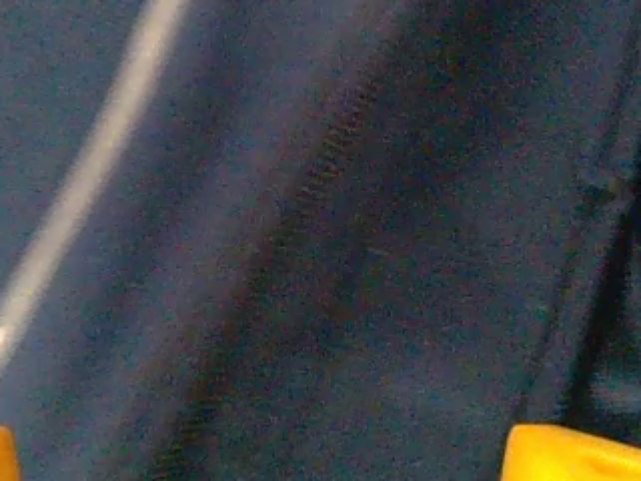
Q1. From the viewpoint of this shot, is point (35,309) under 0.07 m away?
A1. No

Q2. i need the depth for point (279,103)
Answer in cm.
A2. 12.5 cm

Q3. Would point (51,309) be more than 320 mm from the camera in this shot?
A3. No

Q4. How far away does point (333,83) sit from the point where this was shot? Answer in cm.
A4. 12.3 cm

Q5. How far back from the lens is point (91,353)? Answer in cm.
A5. 13.3 cm

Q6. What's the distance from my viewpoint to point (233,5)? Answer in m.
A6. 0.131 m

